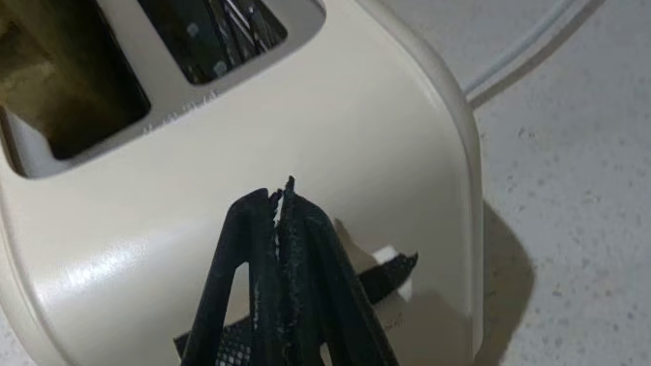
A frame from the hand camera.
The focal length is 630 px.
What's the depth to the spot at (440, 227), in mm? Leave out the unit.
168
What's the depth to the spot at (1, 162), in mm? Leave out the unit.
159
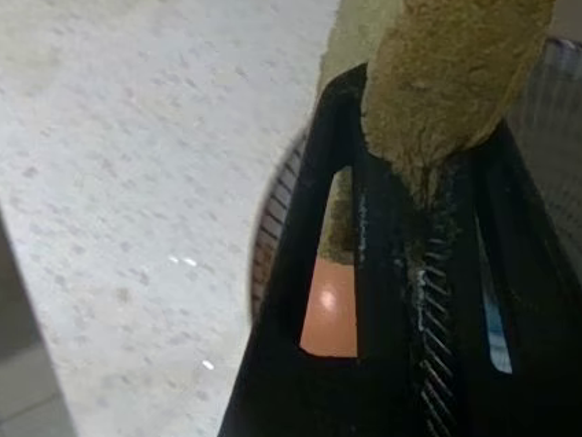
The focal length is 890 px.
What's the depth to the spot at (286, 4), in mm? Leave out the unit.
381
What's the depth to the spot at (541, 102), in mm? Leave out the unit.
322
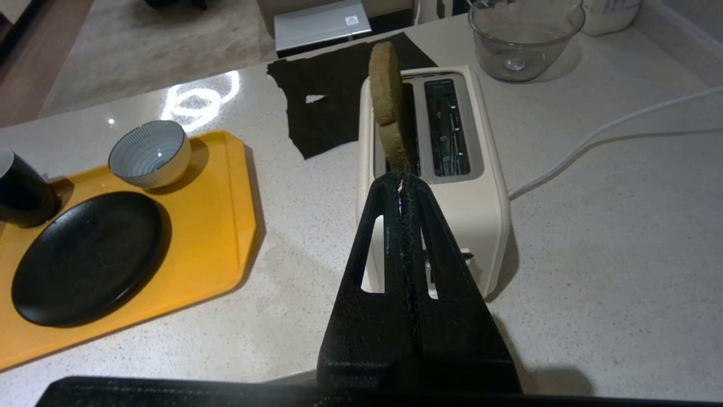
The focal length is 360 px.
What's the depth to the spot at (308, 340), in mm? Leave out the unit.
411
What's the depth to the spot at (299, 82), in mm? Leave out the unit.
687
